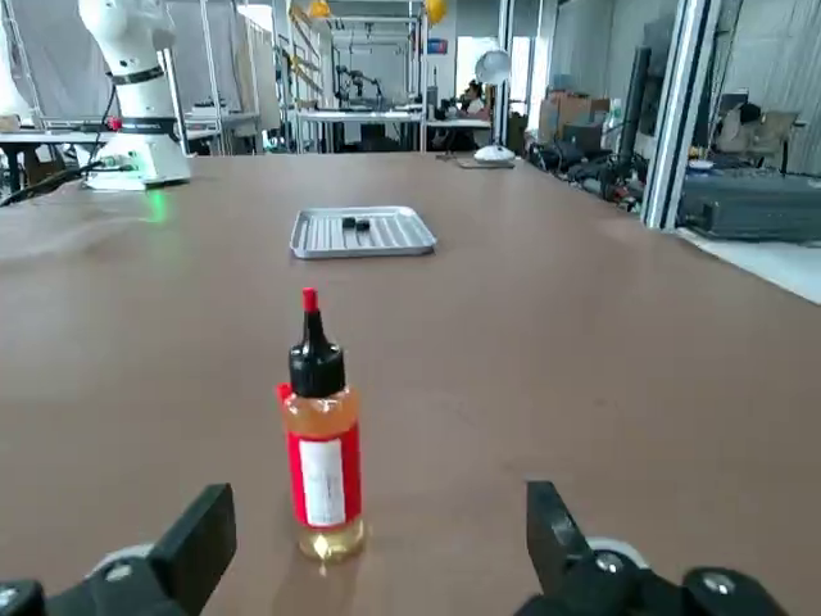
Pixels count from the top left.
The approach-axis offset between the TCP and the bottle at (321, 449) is 2in.
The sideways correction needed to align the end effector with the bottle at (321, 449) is 1in to the left.
